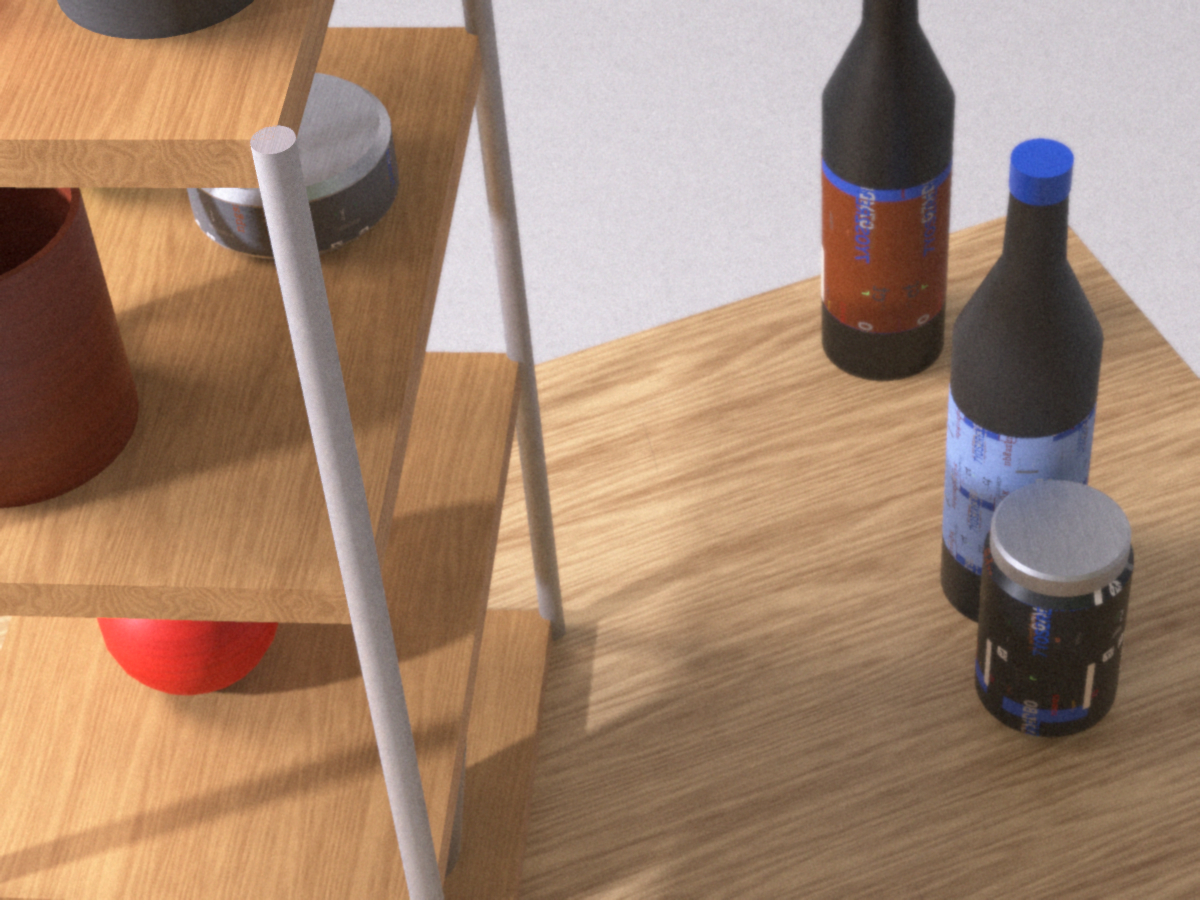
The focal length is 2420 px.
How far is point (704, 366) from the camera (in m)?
1.504
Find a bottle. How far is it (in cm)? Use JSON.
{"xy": [1018, 370], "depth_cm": 120.5}
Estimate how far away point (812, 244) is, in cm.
263.3
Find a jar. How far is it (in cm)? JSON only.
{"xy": [1053, 608], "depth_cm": 120.6}
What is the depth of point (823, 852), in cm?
124.3
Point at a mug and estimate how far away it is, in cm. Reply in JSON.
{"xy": [57, 350], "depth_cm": 84.2}
